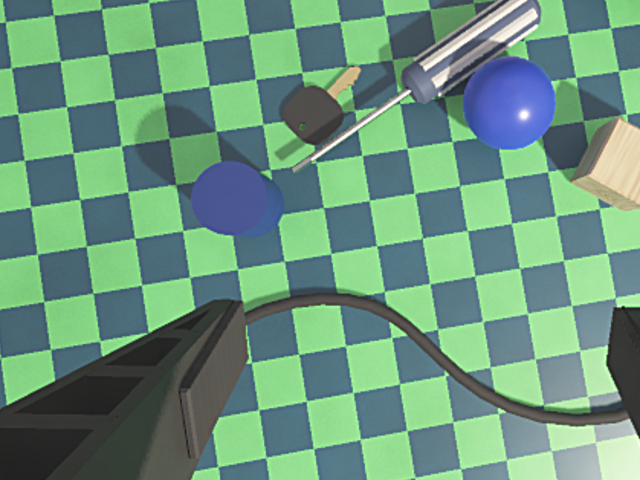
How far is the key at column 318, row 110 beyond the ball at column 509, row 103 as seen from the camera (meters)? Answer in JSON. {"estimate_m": 0.050}
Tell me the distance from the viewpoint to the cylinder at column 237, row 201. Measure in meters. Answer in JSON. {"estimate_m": 0.269}
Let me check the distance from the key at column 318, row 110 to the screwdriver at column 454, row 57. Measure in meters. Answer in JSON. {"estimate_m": 0.070}
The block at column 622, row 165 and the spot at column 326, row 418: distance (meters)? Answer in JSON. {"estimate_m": 0.181}
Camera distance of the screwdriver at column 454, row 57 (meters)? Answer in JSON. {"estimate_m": 0.277}
